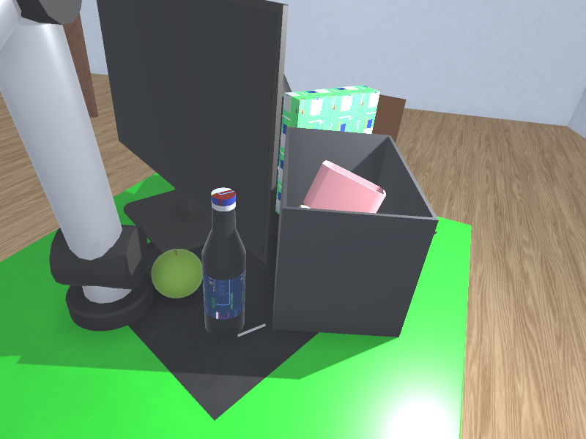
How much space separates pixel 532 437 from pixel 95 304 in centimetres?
129.0

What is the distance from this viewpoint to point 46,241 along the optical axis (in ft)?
2.456

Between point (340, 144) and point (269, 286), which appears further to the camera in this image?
point (340, 144)

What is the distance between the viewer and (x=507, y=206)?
2.428 meters

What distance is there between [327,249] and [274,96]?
208 millimetres

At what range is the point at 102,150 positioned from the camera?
8.546 feet

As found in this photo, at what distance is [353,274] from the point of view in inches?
21.83

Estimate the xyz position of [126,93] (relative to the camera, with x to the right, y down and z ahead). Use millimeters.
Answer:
(-356, -270, 847)

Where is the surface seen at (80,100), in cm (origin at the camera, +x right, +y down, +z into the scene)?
(-22.3, -12.5, 41.5)

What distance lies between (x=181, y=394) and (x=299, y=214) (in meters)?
0.278

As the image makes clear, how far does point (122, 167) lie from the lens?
2429 millimetres

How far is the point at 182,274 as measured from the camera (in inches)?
24.09

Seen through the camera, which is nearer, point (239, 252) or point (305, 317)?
point (239, 252)

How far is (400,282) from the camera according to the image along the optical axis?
0.562 meters

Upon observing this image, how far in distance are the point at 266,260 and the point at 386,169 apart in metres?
0.299

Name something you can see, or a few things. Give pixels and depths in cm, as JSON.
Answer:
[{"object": "bottle", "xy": [223, 269], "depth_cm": 52.1}, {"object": "monitor", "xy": [199, 110], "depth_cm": 63.5}, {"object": "bin", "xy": [343, 191], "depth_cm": 60.7}]

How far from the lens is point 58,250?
533 millimetres

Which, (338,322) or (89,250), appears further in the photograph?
(338,322)
